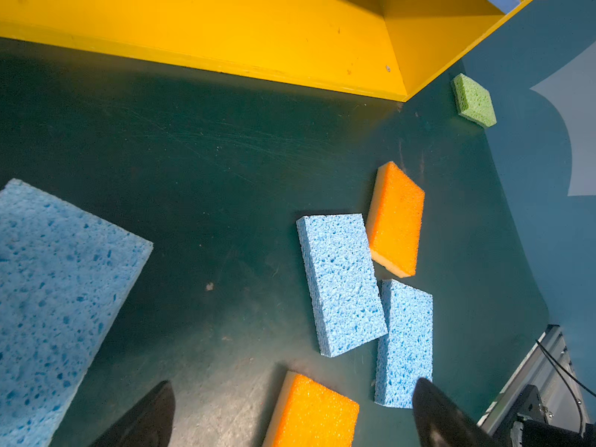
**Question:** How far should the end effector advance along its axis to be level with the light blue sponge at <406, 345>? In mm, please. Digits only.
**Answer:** 132

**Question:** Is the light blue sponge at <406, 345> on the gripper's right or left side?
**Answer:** right

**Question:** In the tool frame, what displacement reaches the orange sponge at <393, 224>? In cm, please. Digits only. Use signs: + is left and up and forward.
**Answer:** (-11.8, -2.0, 20.2)

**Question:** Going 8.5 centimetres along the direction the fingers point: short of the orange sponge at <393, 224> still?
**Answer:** yep

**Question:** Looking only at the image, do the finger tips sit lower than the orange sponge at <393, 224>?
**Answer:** yep

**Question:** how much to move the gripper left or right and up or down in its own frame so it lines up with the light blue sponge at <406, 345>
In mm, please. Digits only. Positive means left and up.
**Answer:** (-124, -122)

